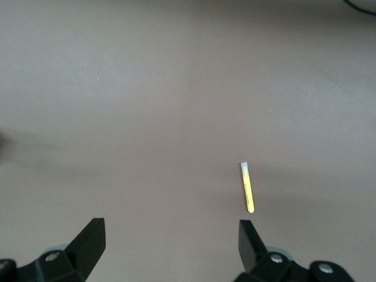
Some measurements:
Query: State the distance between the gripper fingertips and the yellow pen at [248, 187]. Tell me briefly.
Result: The distance from the fingertips to the yellow pen at [248, 187] is 17.6 inches.
